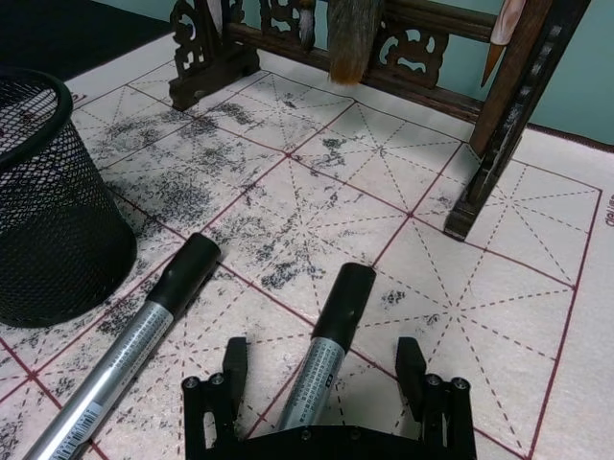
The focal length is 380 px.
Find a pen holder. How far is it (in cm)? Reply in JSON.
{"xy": [48, 201], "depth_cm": 15.8}
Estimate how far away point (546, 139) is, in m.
0.298
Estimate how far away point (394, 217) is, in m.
0.245
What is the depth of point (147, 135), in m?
0.305
